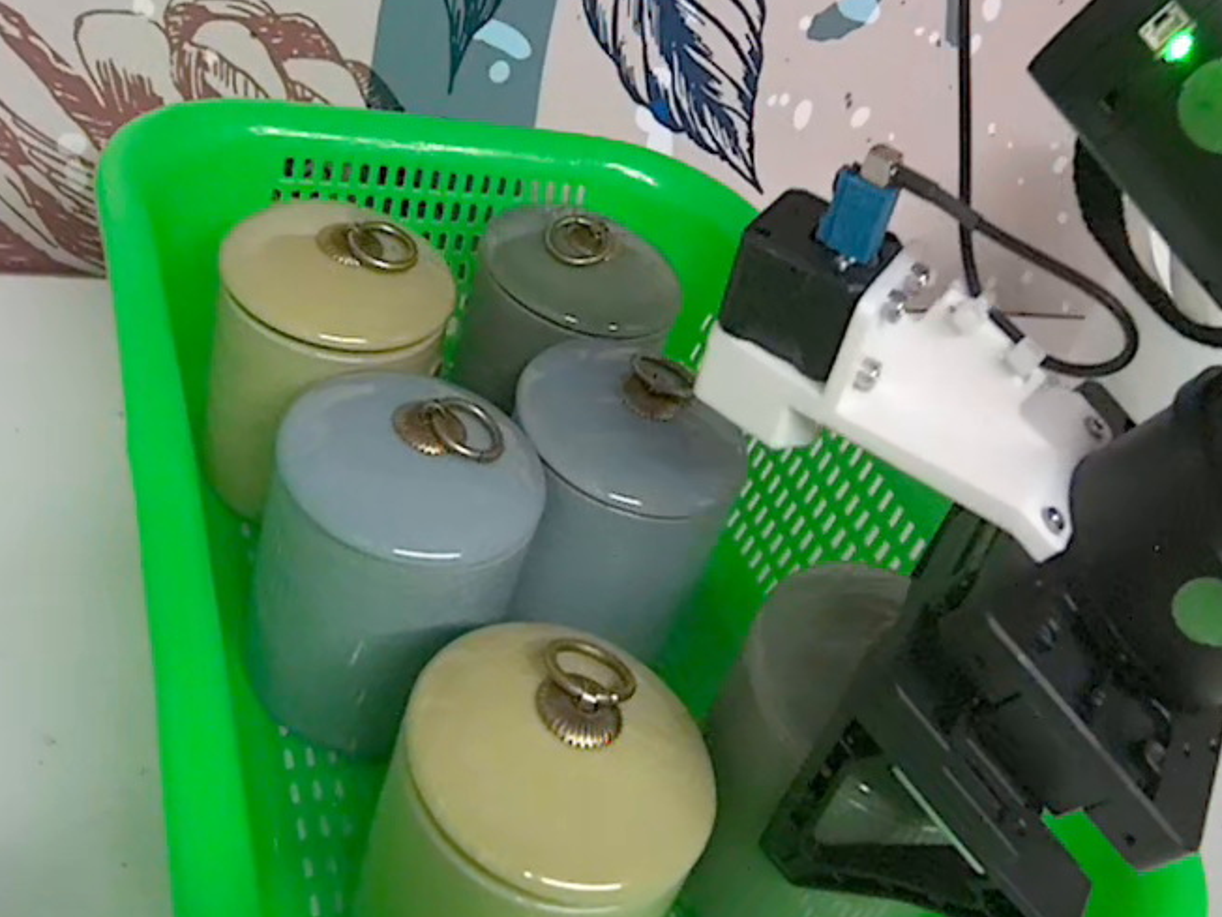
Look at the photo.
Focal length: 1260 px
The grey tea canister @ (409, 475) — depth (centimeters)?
approx. 35.7 centimeters
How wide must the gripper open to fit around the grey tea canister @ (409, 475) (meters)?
approx. 0.073 meters
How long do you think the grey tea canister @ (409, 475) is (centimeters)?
approx. 11.0 centimeters
